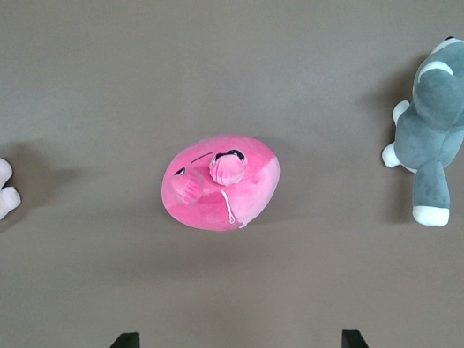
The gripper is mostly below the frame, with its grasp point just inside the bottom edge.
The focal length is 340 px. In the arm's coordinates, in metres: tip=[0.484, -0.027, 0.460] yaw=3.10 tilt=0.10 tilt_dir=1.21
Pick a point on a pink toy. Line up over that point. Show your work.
Pink toy: at (220, 182)
Where the gripper would land: (262, 202)
Error right in the picture ≈ -0.052 m
Error up in the picture ≈ 0.039 m
Picture right, in the arm's axes = (cos(yaw), sin(yaw)) = (cos(3.10), sin(3.10)) = (-0.999, 0.042)
Picture up, in the arm's axes = (-sin(yaw), cos(yaw)) = (-0.042, -0.999)
Move = error right × picture right + error up × picture up = -0.052 × (-0.999, 0.042) + 0.039 × (-0.042, -0.999) = (0.050, -0.041) m
Target = tip + move = (0.484, -0.027) + (0.050, -0.041) = (0.534, -0.068) m
Distance to move = √(0.050² + (-0.041)²) = 0.065 m
Already lined up (within 0.02 m)? 0.065 ≥ 0.02, so no
